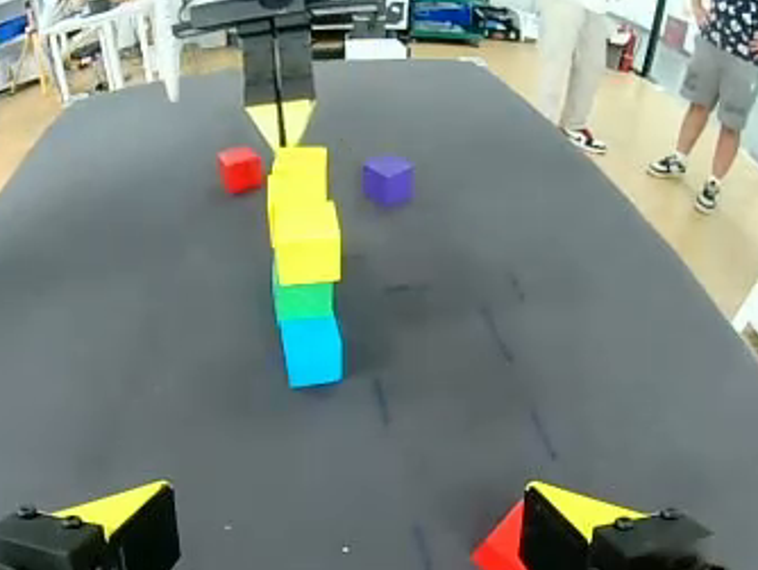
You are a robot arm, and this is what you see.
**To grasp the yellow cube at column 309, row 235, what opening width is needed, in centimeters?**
Approx. 3 centimeters

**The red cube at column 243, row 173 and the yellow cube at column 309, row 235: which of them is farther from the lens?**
The red cube

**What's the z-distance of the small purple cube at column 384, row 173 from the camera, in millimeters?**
Approx. 376 millimeters

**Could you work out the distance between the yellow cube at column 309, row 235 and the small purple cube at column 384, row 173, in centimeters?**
Approx. 18 centimeters

